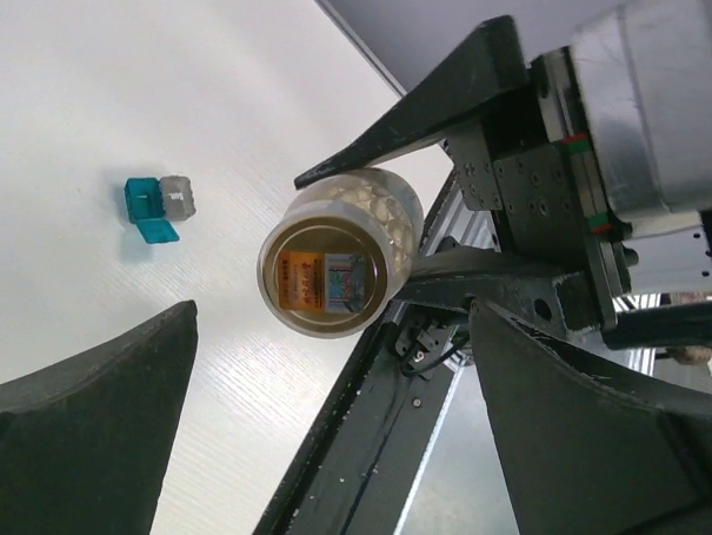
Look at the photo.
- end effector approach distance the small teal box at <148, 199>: 22.4 cm
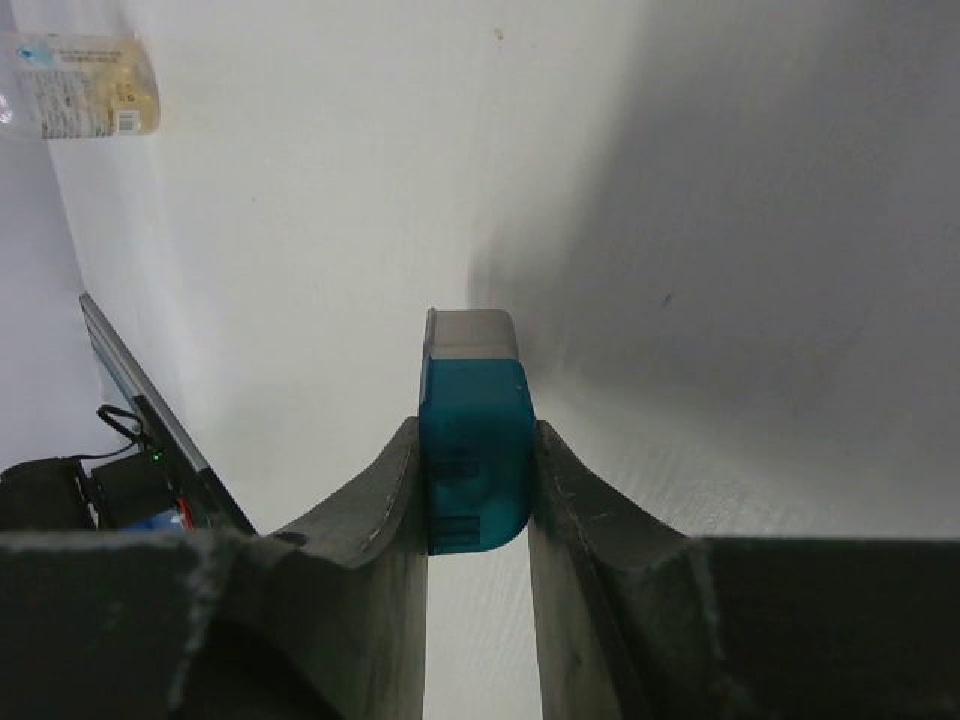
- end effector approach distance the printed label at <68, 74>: 21.9 cm
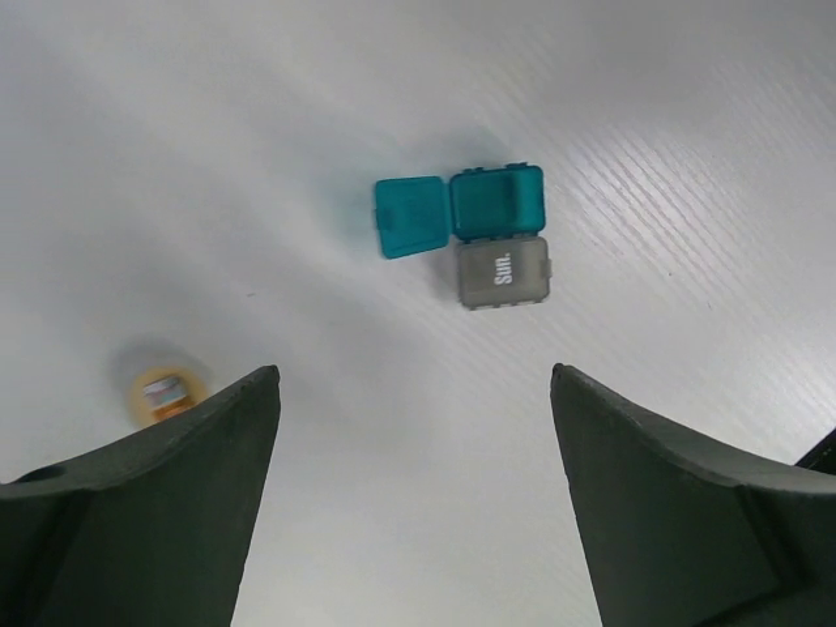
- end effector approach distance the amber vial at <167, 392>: 3.8 cm
